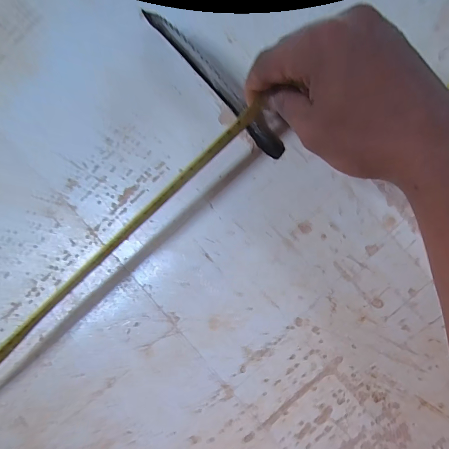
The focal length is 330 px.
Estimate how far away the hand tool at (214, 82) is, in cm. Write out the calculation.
Edges: (151, 12), (279, 157)
Real span across the line of sight: about 16.1 cm
Span in pixels = sqrt((279 - 151)^2 + (157 - 12)^2) = 193 px
Depth = focal length * real span / span in pixels = 330 * 16.1 / 193 = 27.5 cm
